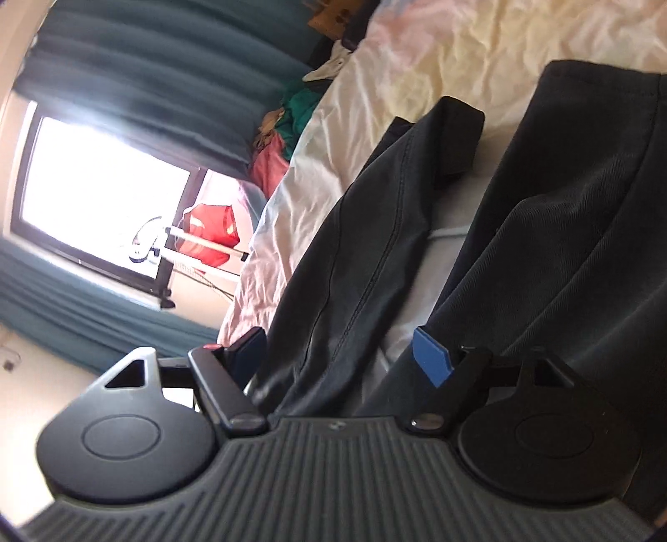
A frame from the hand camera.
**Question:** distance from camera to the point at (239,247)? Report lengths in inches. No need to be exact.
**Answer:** 58in.

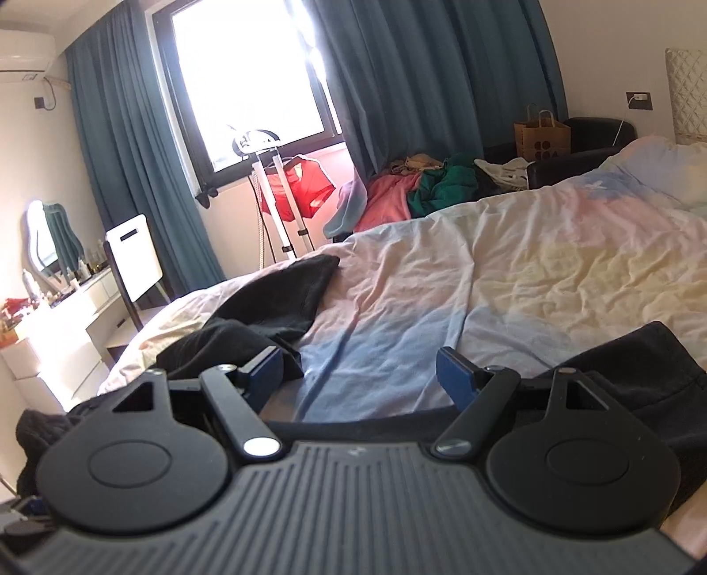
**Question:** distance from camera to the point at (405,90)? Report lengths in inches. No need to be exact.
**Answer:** 59in.

